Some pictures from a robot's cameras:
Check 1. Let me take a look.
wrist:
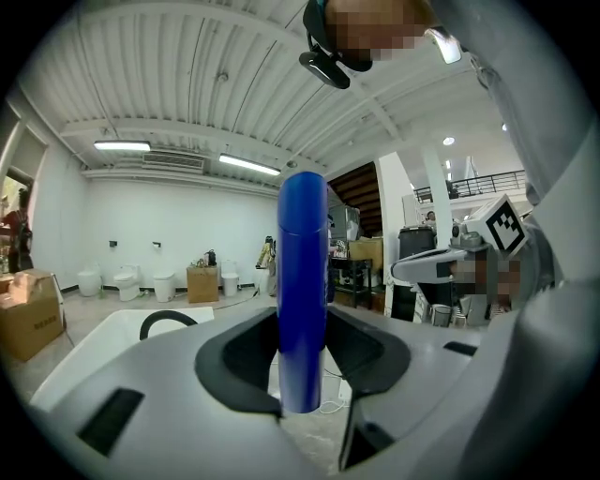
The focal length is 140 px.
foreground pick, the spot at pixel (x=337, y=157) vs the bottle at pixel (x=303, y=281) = the bottle at pixel (x=303, y=281)
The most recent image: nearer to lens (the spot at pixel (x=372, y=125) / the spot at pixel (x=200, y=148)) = the spot at pixel (x=372, y=125)
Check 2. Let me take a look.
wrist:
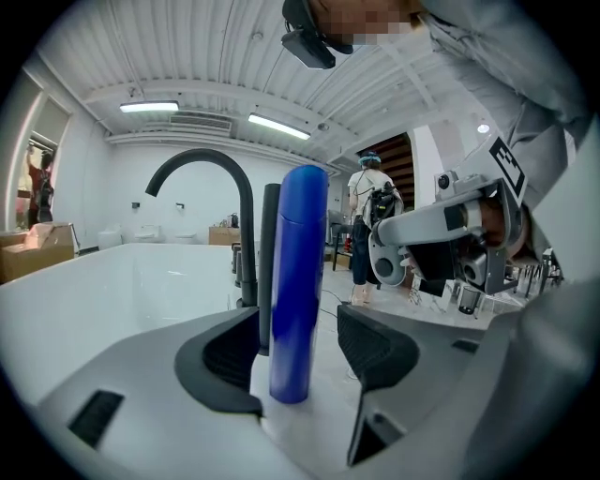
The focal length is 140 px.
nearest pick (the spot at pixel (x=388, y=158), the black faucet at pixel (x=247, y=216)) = the black faucet at pixel (x=247, y=216)
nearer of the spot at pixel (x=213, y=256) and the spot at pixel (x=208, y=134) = the spot at pixel (x=213, y=256)
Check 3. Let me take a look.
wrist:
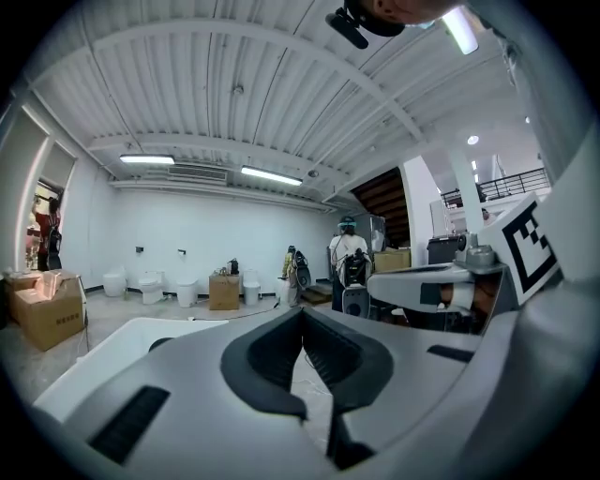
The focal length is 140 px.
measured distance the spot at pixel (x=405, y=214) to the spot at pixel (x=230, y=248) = 4.3 m
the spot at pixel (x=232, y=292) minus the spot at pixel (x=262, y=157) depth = 0.3 m
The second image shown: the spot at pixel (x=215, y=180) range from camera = 2.8 m
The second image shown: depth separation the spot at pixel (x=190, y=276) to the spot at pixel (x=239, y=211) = 2.7 m
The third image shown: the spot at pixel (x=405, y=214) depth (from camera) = 2.9 m
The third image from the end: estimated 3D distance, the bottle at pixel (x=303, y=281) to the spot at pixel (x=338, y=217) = 3.0 m
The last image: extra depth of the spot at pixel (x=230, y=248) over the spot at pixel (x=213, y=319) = 1.2 m
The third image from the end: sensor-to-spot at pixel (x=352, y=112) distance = 1.5 m
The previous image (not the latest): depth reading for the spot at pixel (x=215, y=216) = 2.9 m
